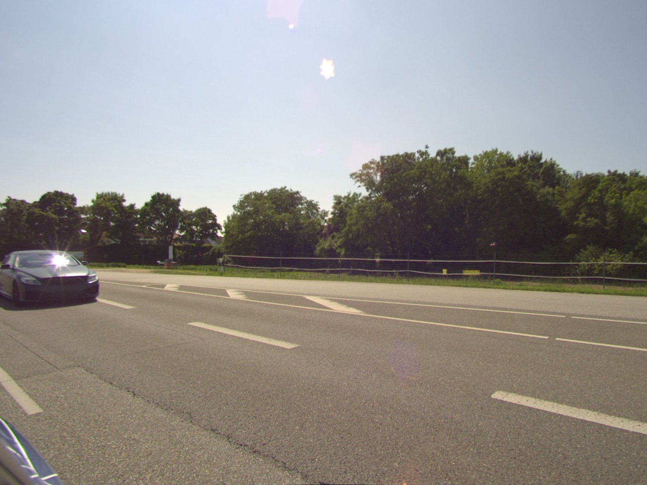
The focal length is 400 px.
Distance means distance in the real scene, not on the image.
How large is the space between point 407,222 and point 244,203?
36455 millimetres

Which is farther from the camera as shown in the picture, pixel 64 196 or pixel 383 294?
pixel 64 196

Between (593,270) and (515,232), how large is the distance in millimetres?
8511

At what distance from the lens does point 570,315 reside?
7.88 meters

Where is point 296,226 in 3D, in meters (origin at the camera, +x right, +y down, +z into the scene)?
(-4.55, -2.72, 68.82)

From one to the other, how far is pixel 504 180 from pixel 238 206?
46.1m

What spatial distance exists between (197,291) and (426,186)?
4015 centimetres

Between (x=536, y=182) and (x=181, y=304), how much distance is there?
5137cm

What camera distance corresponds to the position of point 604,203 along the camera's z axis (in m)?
37.0

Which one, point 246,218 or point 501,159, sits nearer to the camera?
point 501,159

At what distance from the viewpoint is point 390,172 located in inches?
1923

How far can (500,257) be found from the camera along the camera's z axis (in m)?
42.1

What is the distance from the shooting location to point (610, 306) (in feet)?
31.4

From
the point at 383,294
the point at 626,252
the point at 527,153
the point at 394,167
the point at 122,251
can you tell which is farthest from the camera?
the point at 122,251

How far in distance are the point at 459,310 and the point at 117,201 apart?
83.1 m

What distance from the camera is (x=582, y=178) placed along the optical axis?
40318 millimetres

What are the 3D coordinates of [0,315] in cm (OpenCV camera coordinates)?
(-739, 162, 950)

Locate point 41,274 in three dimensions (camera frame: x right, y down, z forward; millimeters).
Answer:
(-8024, 890, 11761)

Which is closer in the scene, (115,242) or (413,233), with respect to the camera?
(413,233)

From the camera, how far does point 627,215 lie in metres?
36.8

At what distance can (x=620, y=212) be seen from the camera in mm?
36588

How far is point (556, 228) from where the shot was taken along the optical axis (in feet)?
138

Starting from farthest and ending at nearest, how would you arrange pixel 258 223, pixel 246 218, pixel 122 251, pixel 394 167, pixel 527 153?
pixel 122 251, pixel 246 218, pixel 258 223, pixel 527 153, pixel 394 167
